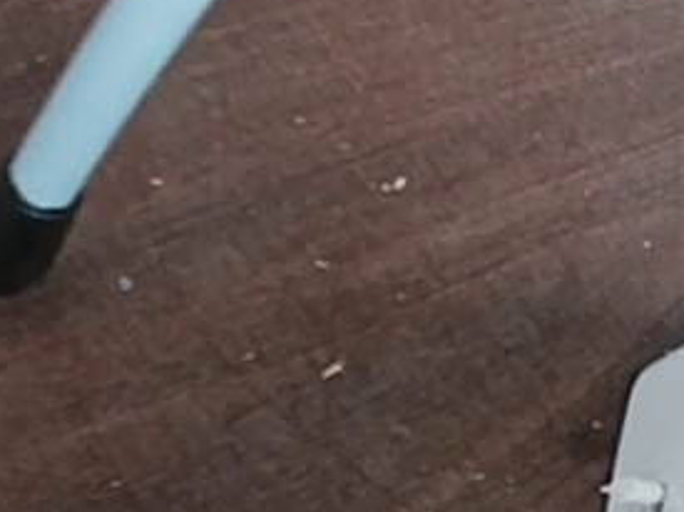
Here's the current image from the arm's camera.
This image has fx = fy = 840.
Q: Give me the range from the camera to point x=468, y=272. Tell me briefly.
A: The depth is 18.8 centimeters.
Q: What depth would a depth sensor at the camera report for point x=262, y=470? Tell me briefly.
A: 15.7 centimeters, roughly.
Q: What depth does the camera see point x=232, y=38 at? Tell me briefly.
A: 20.2 centimeters from the camera.
